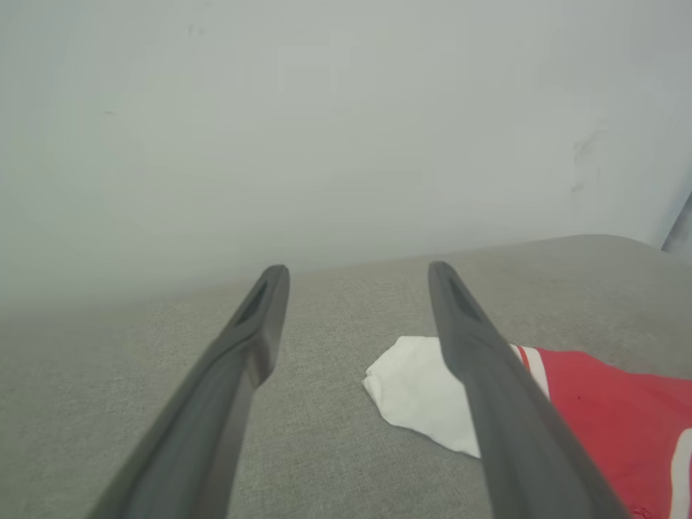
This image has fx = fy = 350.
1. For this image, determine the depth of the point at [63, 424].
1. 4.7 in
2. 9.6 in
2
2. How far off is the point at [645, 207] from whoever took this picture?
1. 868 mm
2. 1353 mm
1
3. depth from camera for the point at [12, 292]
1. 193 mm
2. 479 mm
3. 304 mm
2
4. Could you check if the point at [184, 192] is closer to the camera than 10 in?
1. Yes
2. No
2
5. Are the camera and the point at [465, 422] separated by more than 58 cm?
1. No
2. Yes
1
